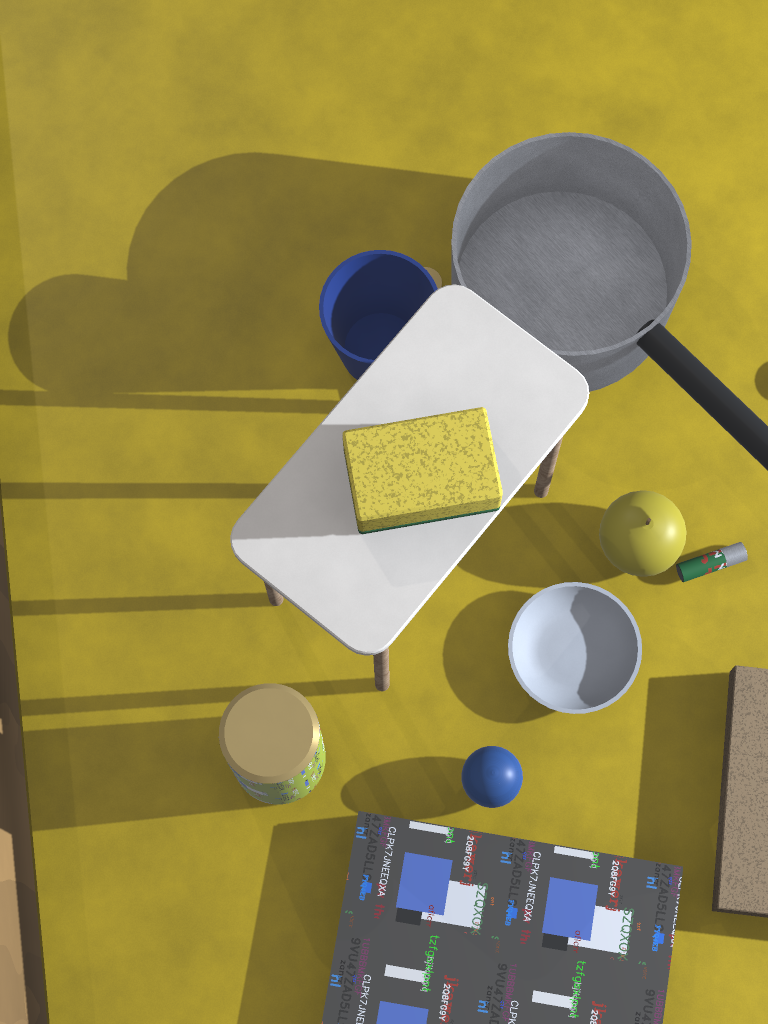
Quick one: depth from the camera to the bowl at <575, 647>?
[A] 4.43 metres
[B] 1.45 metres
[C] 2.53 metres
B
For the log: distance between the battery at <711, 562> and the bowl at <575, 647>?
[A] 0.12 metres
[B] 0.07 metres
A
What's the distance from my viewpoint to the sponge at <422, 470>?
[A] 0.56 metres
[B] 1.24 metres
B
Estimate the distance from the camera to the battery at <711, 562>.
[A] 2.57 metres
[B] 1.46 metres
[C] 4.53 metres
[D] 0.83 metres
B
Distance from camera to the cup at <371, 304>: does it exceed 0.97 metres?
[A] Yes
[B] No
A
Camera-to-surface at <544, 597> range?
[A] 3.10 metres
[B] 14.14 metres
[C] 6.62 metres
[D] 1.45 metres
D
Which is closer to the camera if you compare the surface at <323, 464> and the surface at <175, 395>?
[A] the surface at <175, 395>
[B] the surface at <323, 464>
B
